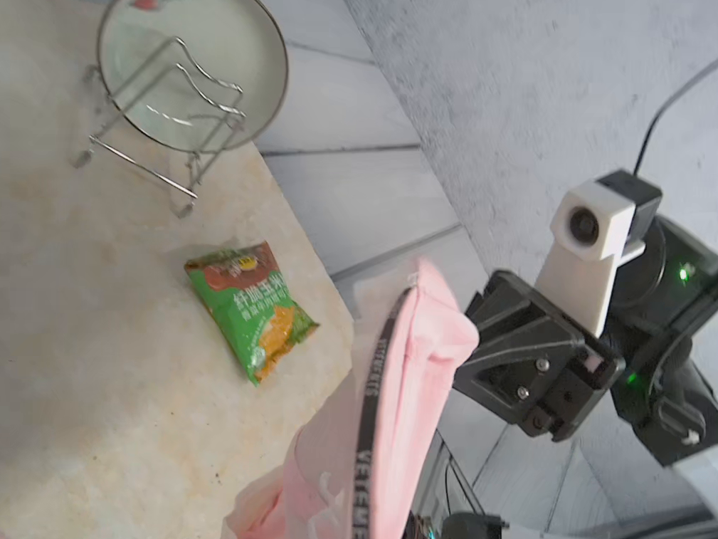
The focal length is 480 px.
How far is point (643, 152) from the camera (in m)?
0.601
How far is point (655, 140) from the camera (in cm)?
60.5
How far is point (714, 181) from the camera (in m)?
0.597
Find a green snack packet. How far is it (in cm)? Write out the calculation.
Location: (265, 324)
Endpoints: (221, 250), (285, 354)
Apparent size = sqrt((285 - 221)^2 + (354 - 250)^2) = 122 px
Physical size ≈ 12.9 cm
Distance = focal length * physical size / apparent size = 480 * 12.9 / 122 = 50.8 cm
